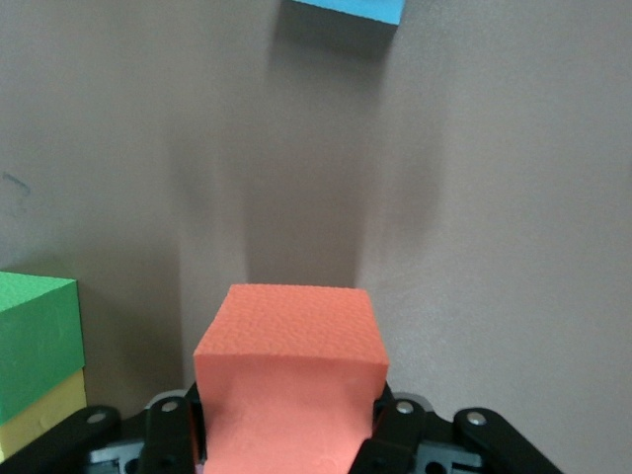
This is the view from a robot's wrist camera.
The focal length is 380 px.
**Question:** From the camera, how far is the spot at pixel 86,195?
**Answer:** 229mm

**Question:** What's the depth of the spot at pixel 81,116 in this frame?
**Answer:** 218mm

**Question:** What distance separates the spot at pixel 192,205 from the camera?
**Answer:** 220mm

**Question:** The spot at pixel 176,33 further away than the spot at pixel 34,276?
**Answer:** No

